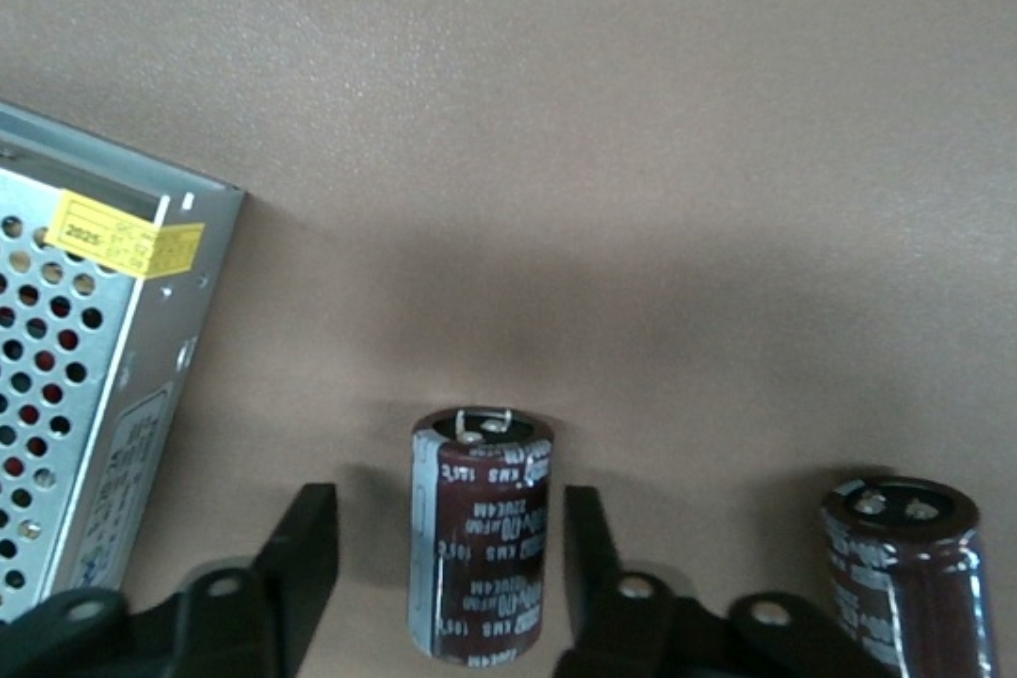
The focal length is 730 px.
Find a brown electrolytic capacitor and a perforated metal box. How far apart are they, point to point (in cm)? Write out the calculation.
Brown electrolytic capacitor: pixel (481, 535), depth: about 14.4 cm
Perforated metal box: pixel (0, 437), depth: about 13.6 cm
Gap across the image: about 9.3 cm
Depth gap = 14.4 - 13.6 = 0.8 cm
Straight-line distance = sqrt(gap across the image^2 + depth gap^2) = sqrt(9.3^2 + 0.8^2) = 9.3 cm
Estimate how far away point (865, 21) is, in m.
0.16
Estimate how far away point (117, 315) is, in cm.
13.0
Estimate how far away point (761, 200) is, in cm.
16.2
